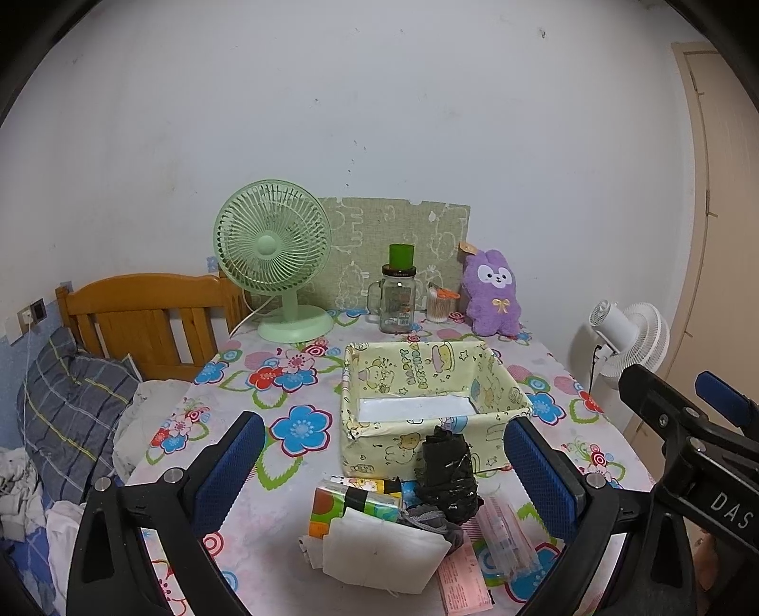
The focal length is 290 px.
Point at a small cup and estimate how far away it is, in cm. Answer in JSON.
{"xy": [439, 305], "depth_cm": 68.1}
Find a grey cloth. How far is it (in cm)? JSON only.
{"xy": [427, 519], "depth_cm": 21.8}
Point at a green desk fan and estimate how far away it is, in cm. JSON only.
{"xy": [275, 251], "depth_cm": 45.9}
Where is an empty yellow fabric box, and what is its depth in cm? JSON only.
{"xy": [380, 450], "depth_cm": 26.0}
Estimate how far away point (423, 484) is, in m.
0.237
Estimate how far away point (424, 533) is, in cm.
18.4
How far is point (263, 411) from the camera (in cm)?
39.1
